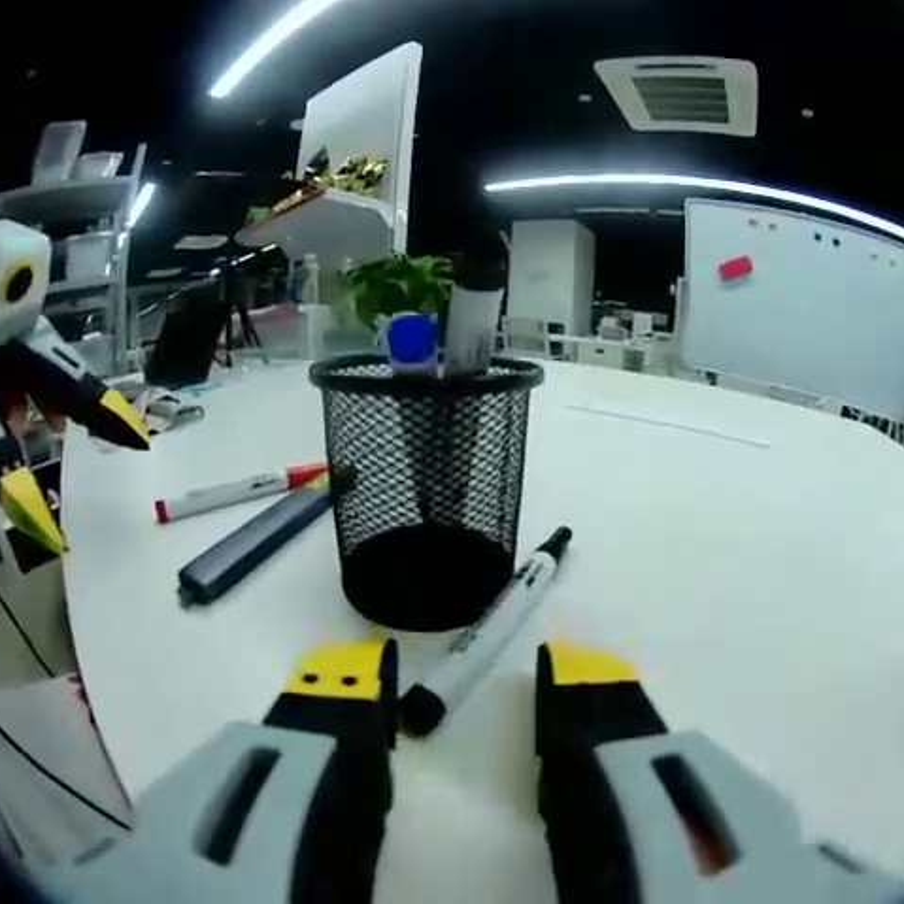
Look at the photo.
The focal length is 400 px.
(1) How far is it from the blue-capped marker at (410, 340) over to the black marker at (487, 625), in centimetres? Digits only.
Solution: 9.9
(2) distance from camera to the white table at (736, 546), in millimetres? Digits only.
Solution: 197
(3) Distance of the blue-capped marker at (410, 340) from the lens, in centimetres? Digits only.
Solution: 10.5
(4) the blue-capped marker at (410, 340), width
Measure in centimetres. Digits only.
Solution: 1.4
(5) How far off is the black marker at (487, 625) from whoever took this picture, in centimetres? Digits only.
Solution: 13.2
